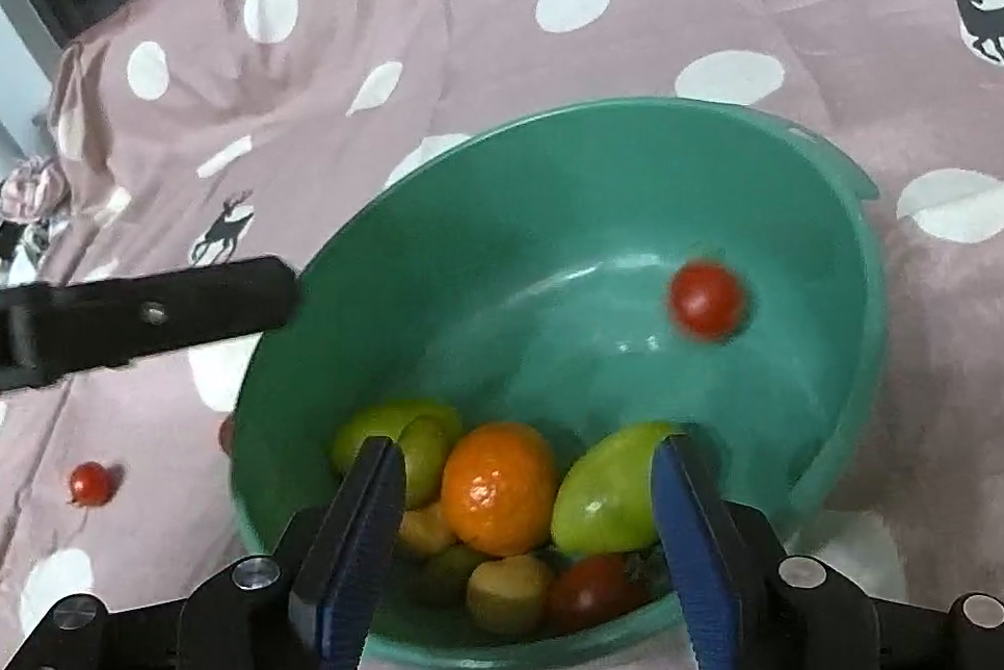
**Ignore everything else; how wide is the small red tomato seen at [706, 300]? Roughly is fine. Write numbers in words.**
Thirty-one millimetres.

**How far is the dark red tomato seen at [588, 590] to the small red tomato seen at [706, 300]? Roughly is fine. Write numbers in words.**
One hundred twelve millimetres.

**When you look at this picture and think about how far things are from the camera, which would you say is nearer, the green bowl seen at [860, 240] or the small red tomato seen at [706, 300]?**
The green bowl.

